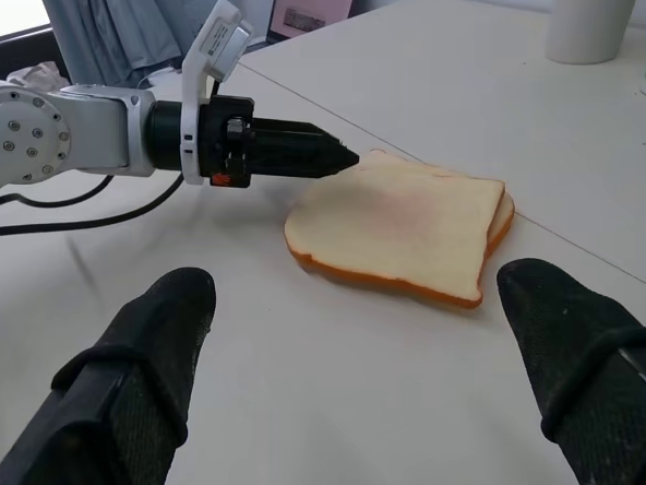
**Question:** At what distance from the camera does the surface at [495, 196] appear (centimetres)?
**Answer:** Roughly 30.5 cm

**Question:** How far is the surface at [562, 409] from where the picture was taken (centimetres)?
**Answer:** Roughly 7.6 cm

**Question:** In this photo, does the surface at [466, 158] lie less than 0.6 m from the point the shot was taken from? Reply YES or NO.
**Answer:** YES

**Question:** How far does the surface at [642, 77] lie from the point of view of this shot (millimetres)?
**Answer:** Roughly 444 mm

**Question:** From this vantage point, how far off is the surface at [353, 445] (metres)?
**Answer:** Roughly 0.199 m

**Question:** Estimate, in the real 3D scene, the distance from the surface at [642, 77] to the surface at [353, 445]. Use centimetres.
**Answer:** Roughly 47.2 cm

